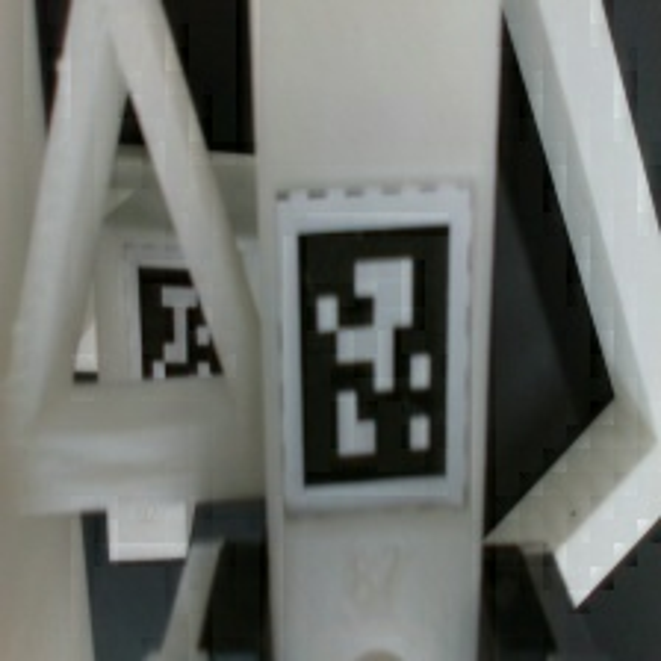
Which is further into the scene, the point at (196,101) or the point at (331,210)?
The point at (196,101).
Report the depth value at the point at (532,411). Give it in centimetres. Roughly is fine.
About 21 cm.
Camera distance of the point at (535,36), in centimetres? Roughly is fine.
About 17 cm.
